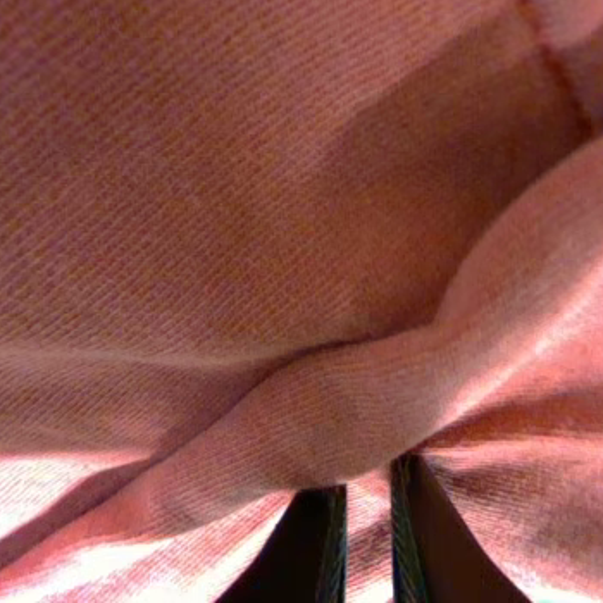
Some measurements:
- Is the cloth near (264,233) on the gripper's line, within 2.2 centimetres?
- No.
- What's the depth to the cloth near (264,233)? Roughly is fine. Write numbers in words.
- Eight centimetres.
